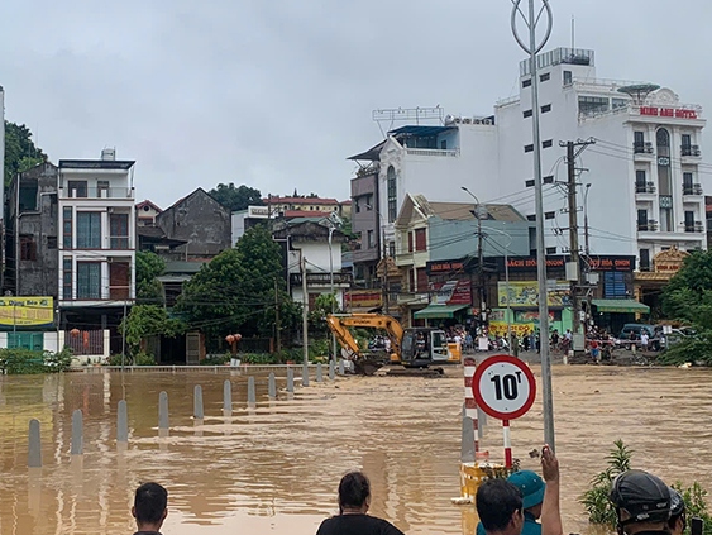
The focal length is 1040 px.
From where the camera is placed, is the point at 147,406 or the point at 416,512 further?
the point at 147,406

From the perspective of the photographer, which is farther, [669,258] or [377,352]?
[669,258]

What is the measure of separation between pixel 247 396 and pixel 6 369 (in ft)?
67.6

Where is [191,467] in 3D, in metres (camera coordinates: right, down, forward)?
(-2.95, 3.57, 18.51)

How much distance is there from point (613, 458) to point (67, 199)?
5193cm

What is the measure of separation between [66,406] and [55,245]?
31777 mm

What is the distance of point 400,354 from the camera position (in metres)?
49.2

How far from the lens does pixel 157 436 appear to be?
23.4 metres

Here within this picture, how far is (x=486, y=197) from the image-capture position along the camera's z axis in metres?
80.8

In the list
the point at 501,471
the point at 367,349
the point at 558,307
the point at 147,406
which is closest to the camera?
the point at 501,471

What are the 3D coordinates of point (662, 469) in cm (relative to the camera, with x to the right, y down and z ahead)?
(528, 351, 1881)

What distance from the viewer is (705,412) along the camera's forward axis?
30.2 m

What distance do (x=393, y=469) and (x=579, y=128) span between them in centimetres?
6114

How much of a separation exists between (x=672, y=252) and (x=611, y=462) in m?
59.6

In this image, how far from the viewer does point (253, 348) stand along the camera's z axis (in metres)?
60.0

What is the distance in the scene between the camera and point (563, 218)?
76.8m

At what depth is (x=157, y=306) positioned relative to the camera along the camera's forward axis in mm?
58856

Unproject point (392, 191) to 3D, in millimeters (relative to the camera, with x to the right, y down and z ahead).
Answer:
(2612, -5599, 76951)

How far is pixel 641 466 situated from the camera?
19079 mm

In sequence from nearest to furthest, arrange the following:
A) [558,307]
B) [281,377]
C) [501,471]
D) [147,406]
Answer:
[501,471], [147,406], [281,377], [558,307]

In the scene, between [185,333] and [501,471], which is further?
[185,333]

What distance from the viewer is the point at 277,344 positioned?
59.1 meters

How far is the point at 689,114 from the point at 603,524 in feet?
221
